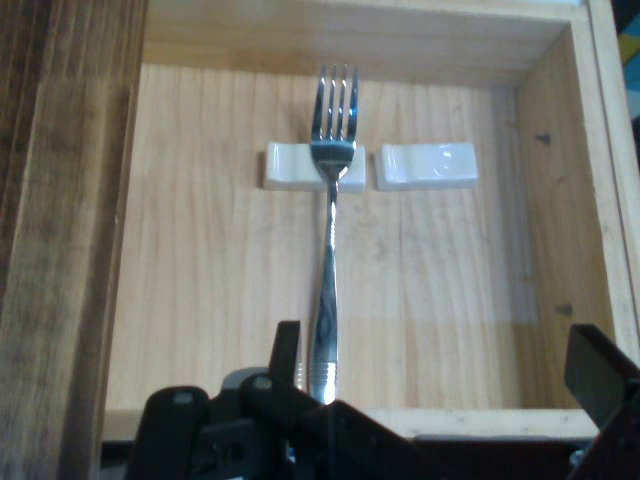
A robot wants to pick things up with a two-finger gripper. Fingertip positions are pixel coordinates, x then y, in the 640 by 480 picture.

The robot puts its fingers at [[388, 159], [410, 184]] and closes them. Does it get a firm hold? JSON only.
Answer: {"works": false, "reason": "too_narrow"}

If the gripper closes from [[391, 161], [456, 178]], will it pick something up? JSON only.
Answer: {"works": false, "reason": "too_narrow"}

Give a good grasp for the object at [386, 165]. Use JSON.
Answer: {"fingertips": [[420, 139], [428, 201]]}

